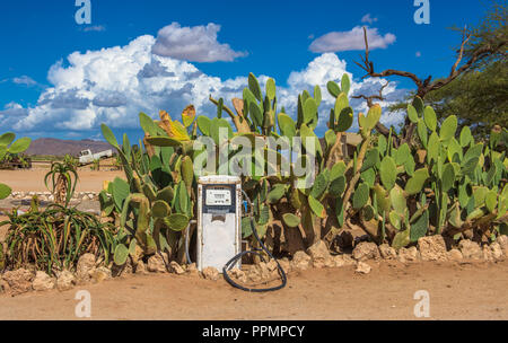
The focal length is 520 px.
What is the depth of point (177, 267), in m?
4.590
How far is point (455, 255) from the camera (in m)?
5.102
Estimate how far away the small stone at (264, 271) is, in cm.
443.4
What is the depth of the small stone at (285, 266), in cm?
468.4
